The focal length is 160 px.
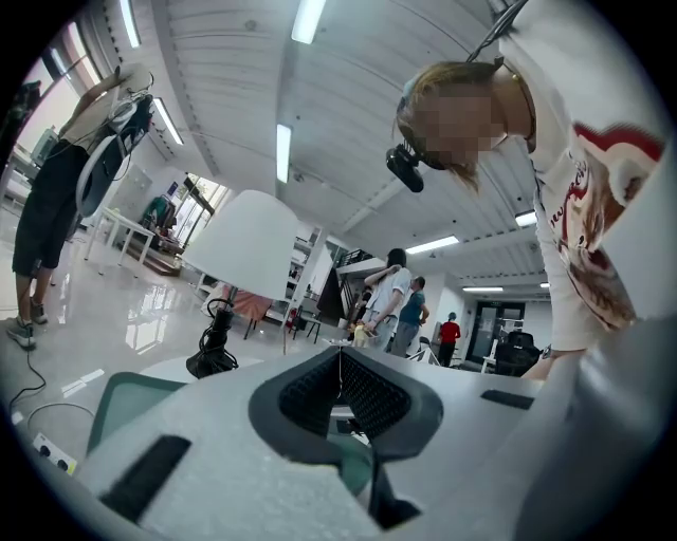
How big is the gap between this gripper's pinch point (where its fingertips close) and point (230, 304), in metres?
0.28

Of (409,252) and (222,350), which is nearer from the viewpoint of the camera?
(222,350)

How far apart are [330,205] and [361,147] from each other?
5.705ft

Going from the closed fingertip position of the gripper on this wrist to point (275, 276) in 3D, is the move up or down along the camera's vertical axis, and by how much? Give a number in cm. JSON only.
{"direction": "up", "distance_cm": 4.1}

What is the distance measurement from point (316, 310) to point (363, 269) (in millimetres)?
3084

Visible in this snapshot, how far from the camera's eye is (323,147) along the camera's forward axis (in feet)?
6.79

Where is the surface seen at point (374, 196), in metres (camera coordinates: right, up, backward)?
(0.675, 1.360, -2.768)

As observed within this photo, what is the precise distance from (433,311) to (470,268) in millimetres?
1616

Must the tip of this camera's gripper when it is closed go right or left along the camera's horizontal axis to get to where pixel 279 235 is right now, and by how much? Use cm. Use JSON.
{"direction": "left", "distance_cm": 11.5}

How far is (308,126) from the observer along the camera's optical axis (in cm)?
175.7

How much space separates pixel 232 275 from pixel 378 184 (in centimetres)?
280.9

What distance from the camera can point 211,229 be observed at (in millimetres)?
208

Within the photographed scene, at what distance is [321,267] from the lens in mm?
6562

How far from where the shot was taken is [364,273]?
246.16 inches

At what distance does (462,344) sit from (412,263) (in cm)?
356.4

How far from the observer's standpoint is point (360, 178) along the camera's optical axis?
97.45 inches

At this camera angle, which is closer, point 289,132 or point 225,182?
point 289,132

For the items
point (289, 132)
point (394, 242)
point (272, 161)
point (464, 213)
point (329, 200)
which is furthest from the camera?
point (394, 242)

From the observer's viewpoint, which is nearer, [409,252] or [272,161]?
[272,161]

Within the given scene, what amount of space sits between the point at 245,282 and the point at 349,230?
4.33 metres

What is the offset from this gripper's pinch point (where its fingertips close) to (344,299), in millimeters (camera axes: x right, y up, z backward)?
(238, -1252, -6621)

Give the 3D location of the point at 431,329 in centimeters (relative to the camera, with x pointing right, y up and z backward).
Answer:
(269.2, -175.5, -411.0)

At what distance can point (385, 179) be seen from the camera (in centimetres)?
230.0

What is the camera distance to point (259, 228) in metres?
0.24

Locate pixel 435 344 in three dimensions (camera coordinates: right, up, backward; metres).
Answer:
(2.810, -2.214, -3.969)

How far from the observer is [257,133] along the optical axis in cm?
200.4

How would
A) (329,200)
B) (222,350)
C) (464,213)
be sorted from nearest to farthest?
(222,350)
(464,213)
(329,200)
